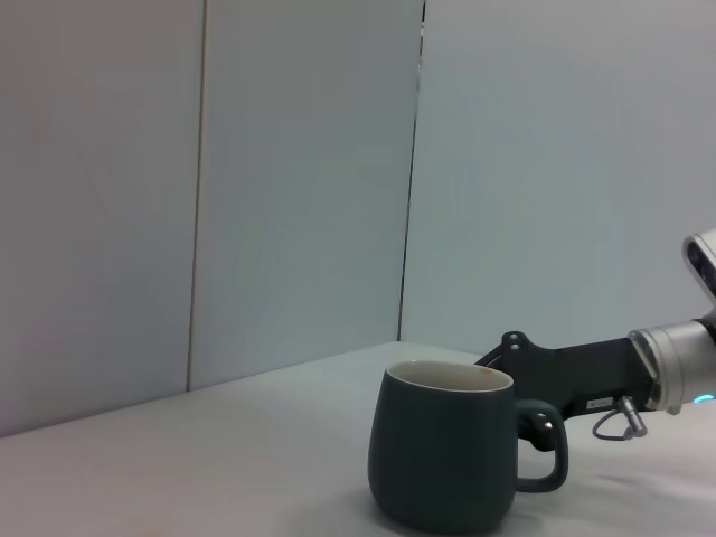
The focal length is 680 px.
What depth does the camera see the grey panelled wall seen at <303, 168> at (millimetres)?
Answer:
roughly 763mm
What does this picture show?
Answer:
A dark mug with a pale interior sits on a white surface in front of pale panels, with a black and silver robot arm and gripper reaching in behind it from the right.
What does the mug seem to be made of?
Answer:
Glazed ceramic
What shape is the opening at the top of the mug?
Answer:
Round
